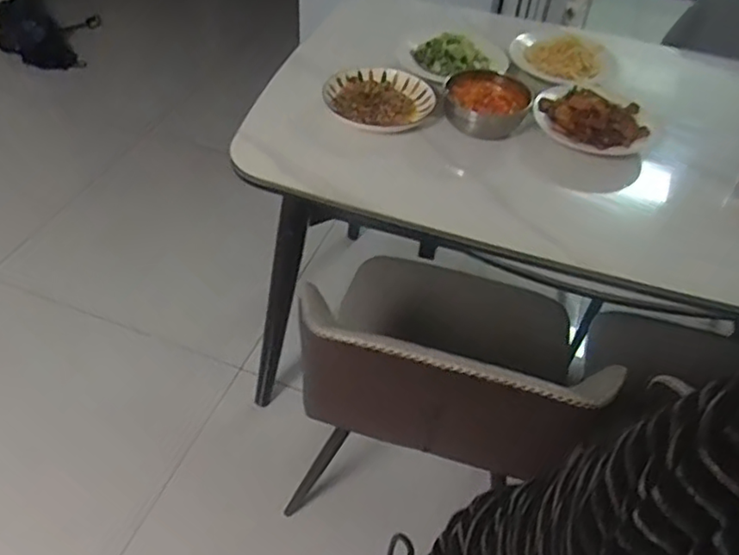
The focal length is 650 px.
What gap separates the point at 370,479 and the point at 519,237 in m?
0.76

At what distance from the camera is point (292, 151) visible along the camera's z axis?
1.07 meters

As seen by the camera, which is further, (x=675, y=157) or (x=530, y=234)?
(x=675, y=157)

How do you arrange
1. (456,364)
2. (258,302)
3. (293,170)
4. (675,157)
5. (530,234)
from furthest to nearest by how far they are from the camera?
(258,302) → (675,157) → (293,170) → (530,234) → (456,364)

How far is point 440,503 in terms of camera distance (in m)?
1.42

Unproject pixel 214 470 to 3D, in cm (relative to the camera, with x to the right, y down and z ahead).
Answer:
(-36.9, 45.9, 155.4)

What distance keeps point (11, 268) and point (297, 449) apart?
44.06 inches

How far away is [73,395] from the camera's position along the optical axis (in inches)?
60.19

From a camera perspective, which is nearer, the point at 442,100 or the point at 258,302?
the point at 442,100

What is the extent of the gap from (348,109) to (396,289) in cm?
41.2

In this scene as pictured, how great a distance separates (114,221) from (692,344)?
5.708ft

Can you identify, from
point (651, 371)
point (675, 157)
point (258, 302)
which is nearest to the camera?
point (675, 157)

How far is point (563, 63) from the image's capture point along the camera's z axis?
1.26 meters

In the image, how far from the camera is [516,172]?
109.2cm

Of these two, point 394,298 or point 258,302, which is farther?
point 258,302

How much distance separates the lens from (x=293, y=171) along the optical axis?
3.491 ft

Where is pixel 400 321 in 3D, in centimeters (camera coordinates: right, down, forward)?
(6.6, 9.4, 140.5)

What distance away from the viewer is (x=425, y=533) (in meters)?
1.43

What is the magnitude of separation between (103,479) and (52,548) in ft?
0.57

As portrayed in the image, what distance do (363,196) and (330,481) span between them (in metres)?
0.74

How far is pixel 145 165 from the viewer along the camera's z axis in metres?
2.15

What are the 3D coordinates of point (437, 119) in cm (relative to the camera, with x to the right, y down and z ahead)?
(12.0, -28.0, 115.3)

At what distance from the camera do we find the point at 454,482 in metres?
1.39
